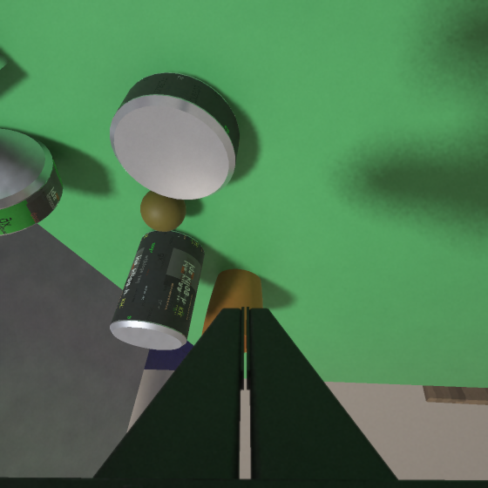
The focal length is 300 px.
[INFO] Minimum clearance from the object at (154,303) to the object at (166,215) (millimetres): 32 millimeters
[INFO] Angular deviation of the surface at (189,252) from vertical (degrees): 0°
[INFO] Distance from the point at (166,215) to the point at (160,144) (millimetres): 73 millimeters
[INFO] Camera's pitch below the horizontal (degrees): 35°
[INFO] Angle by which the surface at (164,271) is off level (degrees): 90°
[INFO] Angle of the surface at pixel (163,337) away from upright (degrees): 89°
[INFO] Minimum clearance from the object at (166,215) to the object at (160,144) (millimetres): 12 millimeters
